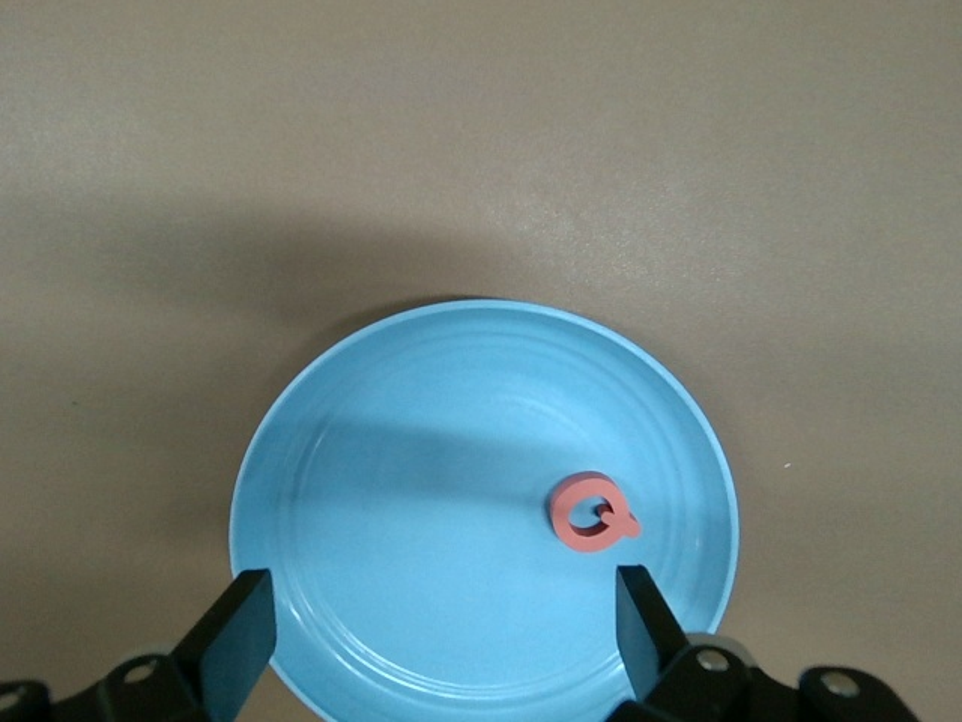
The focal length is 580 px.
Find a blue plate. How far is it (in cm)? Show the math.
Pixel: (376, 495)
Opposite edges: (230, 511), (737, 511)
Apparent size = 737 - 230 = 507 px
Physical size ≈ 19.4 cm
Distance from the camera = focal length * physical size / apparent size = 580 * 19.4 / 507 = 22.2 cm
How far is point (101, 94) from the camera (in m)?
0.21
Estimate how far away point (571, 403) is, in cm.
23.5
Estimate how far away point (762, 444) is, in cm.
24.6
